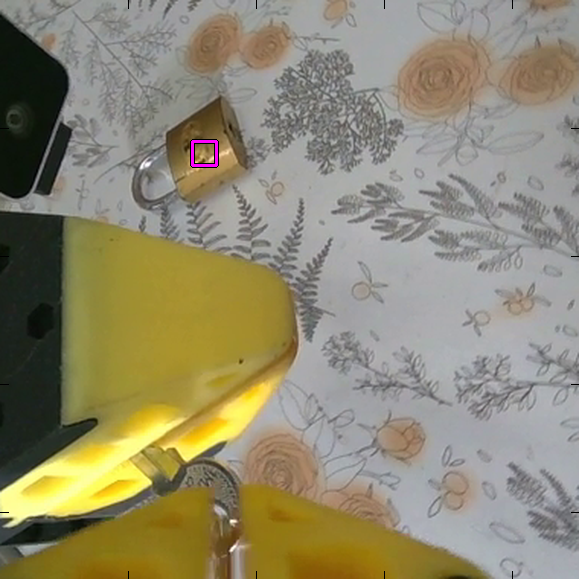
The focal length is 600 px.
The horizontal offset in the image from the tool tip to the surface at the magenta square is 0.7 cm to the left.
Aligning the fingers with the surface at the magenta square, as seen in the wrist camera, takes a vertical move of 0.3 cm up.
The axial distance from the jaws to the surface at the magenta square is 24.7 cm.
